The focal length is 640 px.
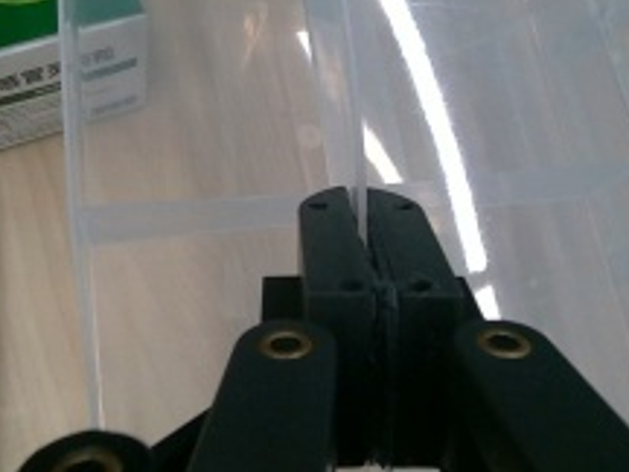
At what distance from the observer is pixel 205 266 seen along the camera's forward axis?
1.022 feet

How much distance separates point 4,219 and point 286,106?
0.483 feet

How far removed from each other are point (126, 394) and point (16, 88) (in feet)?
0.449

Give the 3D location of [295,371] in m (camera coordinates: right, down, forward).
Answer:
(-0.002, 0.014, 0.067)

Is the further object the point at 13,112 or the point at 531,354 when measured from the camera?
the point at 13,112

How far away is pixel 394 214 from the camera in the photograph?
102 millimetres

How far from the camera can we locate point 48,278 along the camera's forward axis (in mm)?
280

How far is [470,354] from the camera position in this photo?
71 mm

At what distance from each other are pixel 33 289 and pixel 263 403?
0.245 meters

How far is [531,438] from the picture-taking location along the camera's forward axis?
0.193 feet

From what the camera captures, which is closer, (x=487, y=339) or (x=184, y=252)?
(x=487, y=339)

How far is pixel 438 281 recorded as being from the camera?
8.1cm

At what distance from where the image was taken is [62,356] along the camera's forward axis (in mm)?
274

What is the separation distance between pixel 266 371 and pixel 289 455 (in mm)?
12

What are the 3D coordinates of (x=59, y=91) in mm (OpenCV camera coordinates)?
(-107, -61, 261)

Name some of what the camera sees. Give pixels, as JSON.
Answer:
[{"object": "box", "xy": [362, 196]}]

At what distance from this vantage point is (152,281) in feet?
0.995

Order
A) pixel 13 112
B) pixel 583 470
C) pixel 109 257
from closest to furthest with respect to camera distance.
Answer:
1. pixel 583 470
2. pixel 13 112
3. pixel 109 257
